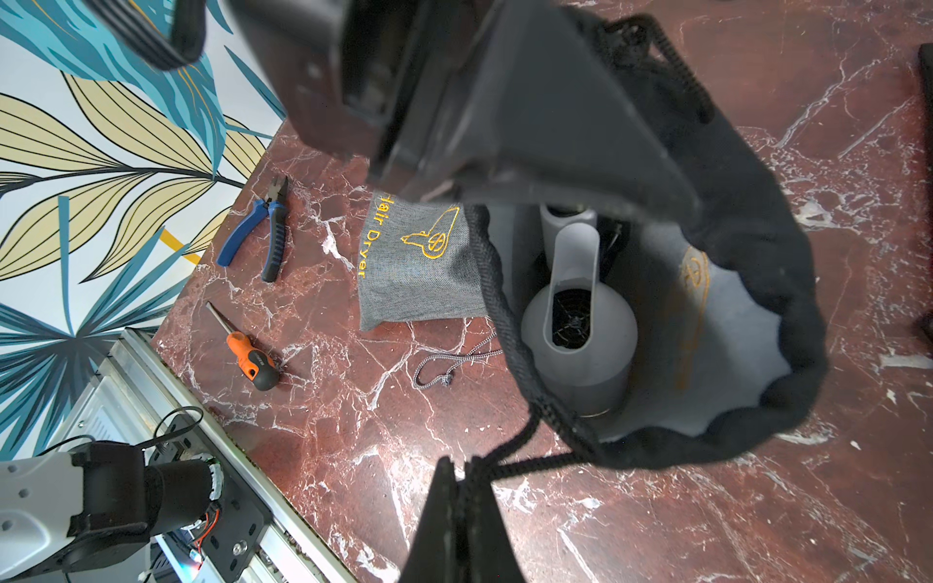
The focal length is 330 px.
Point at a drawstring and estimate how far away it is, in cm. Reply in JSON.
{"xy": [471, 357], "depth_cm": 32.9}
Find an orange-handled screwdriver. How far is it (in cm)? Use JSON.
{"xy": [254, 361], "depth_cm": 38.7}
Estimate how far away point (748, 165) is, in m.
0.117
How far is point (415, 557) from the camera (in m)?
0.062
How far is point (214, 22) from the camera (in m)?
0.482
